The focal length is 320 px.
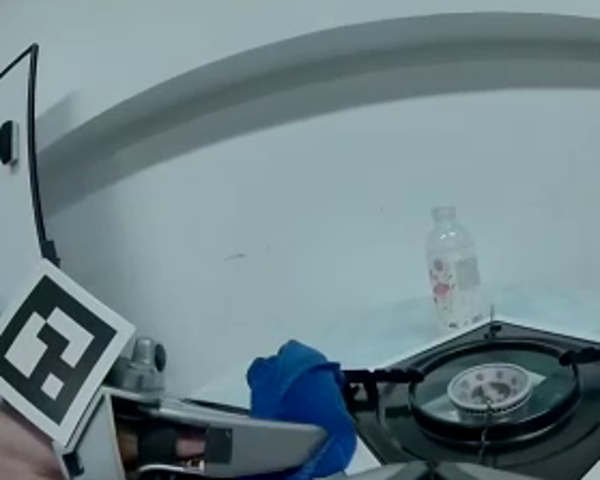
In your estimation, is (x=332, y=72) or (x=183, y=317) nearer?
(x=332, y=72)

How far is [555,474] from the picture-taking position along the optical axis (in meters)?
0.096

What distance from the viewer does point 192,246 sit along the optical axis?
1069 millimetres

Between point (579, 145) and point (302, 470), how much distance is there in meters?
1.085

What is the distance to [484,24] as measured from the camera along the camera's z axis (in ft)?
2.358

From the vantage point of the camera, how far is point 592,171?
2.361ft

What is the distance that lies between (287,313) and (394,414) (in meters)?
0.791

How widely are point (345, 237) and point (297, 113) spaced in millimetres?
381

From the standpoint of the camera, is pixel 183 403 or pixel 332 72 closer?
pixel 183 403

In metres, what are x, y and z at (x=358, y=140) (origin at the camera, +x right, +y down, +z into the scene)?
(0.149, -0.279, 0.916)

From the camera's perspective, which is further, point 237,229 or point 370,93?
point 237,229

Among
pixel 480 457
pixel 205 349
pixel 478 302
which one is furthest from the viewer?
pixel 205 349

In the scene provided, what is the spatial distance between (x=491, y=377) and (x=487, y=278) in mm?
720

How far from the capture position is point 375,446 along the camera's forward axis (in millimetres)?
186

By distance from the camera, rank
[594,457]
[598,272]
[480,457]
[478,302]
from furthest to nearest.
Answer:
[598,272]
[478,302]
[480,457]
[594,457]

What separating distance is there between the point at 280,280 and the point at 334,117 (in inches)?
19.23

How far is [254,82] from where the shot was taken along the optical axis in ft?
3.265

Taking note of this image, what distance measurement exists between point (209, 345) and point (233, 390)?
0.532 m

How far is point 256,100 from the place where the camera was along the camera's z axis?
994 mm

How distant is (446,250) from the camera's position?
469 mm

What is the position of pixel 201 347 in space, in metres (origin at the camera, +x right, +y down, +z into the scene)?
(-0.335, 0.333, 1.083)

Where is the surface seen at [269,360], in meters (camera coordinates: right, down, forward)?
(-0.024, 0.080, 0.223)

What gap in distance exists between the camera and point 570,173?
2.436 ft
